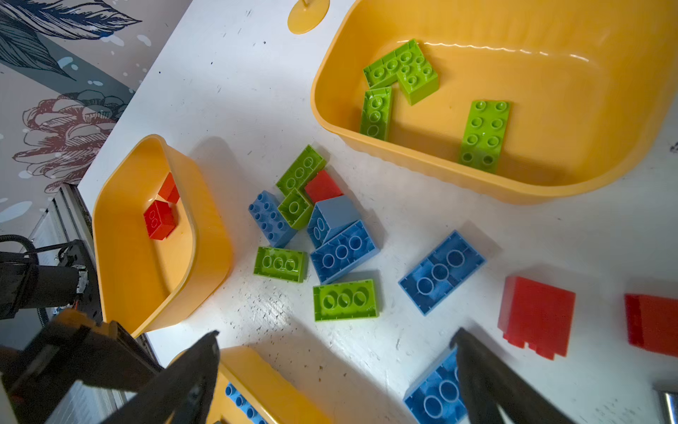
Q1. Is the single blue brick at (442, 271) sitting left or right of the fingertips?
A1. right

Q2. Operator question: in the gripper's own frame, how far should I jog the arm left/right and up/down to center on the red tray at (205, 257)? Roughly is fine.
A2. left 141 mm, down 74 mm

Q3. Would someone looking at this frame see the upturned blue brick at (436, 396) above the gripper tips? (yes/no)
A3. no

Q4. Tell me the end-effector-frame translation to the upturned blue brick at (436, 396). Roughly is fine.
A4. right 74 mm, down 107 mm, forward 36 mm

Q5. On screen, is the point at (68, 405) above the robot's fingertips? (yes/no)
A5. no

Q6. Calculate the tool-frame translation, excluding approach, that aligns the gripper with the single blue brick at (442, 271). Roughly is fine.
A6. right 88 mm, down 45 mm

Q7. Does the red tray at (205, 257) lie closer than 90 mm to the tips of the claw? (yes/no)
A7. no

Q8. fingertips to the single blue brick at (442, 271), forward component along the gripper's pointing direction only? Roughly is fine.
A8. 92 mm

